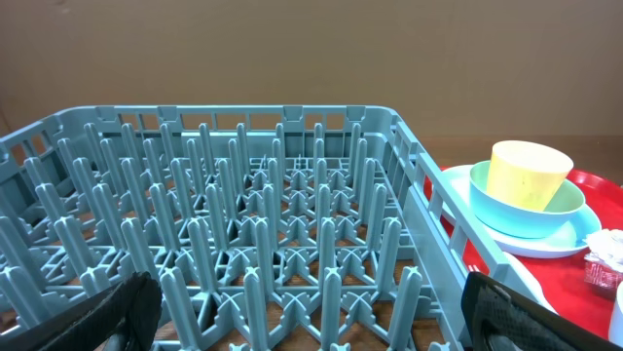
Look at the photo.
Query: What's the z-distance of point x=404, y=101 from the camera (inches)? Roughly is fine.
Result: I'd estimate 24 in.
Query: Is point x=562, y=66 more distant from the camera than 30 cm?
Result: yes
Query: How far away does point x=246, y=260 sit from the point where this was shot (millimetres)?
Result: Close to 313 mm.
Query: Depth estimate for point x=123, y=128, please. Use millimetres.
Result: 436 mm, roughly.
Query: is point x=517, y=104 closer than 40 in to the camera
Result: yes
